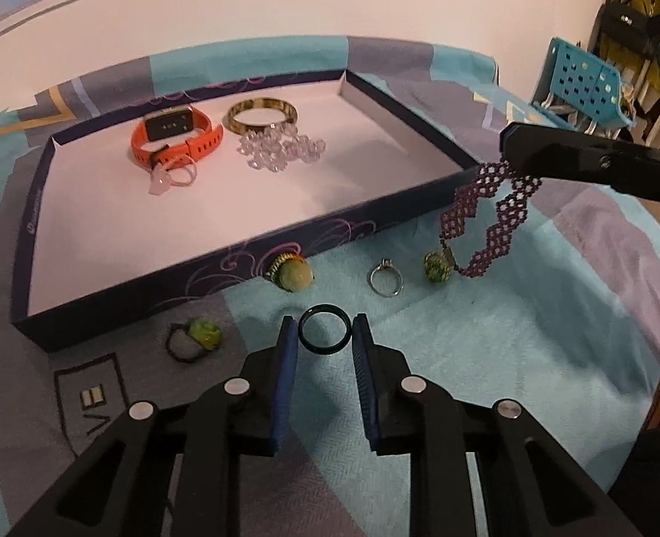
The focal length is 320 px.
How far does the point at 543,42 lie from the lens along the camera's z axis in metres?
0.524

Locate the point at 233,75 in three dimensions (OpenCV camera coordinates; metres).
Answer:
(-0.111, -0.220, 0.305)

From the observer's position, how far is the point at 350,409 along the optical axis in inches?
5.06

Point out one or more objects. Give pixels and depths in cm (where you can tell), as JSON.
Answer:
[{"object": "box tray", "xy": [227, 267], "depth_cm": 14.0}, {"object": "dark ring", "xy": [324, 335]}, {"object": "teal cloth", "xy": [500, 376], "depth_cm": 14.4}, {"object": "purple beaded bracelet", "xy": [485, 226]}]

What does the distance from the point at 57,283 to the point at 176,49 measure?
28.4 centimetres

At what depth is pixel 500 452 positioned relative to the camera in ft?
0.187

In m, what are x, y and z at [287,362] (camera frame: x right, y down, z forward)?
(-0.013, 0.029, 0.097)

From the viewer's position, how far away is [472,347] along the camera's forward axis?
153 millimetres

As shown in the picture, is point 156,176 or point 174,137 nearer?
point 156,176

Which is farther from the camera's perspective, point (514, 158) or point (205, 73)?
point (205, 73)

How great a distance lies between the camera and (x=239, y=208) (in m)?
0.186

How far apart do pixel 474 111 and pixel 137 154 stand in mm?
375

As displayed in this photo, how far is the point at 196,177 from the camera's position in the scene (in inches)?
7.72

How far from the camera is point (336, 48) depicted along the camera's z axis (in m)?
0.343

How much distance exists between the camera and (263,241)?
0.457 ft

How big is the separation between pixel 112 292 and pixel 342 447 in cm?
11.6

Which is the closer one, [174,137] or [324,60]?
[174,137]

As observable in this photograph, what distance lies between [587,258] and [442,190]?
0.506 feet
